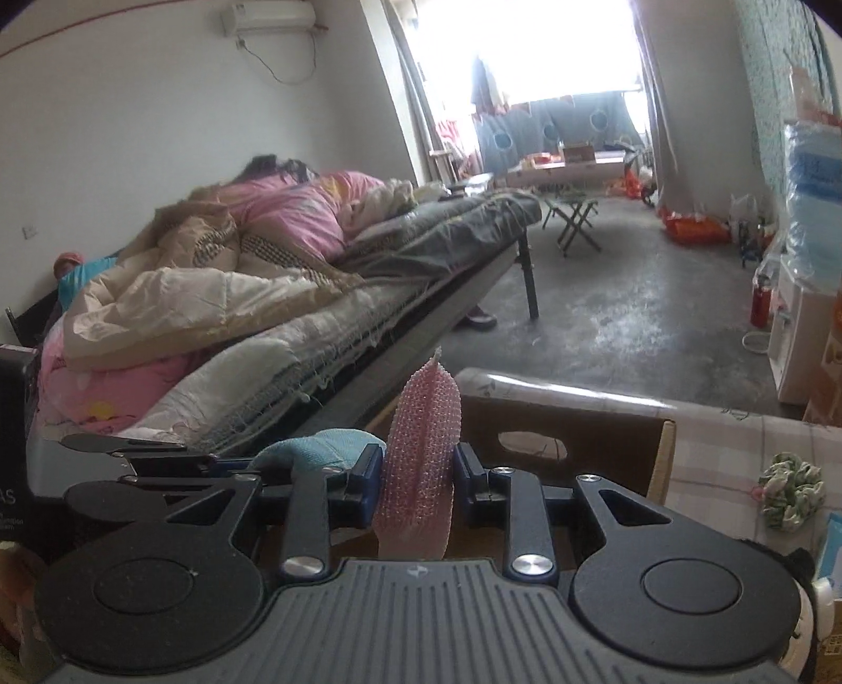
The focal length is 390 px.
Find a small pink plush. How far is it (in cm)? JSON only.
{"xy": [410, 525], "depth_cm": 11.2}
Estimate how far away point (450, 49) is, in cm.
271.1
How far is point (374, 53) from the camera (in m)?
2.302
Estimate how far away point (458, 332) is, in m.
1.579
